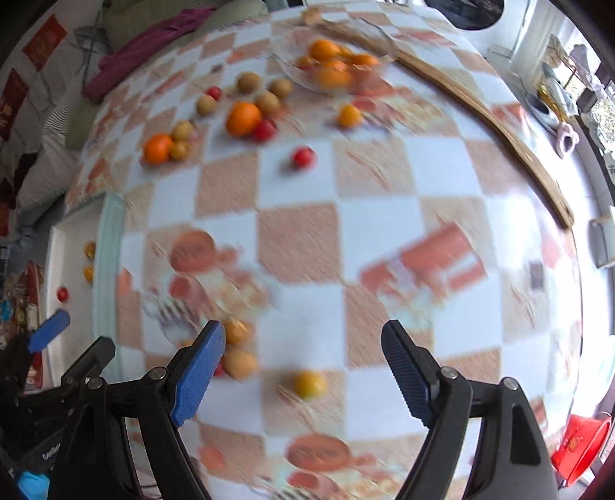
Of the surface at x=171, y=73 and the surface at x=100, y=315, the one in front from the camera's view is the surface at x=100, y=315.
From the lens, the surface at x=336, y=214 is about 18.4 cm away.
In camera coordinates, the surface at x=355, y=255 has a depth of 17.4 cm.
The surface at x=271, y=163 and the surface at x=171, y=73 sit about 33.9 cm from each other.
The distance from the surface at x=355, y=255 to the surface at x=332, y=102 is 15.9 cm.
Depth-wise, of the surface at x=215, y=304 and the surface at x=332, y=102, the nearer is the surface at x=215, y=304.
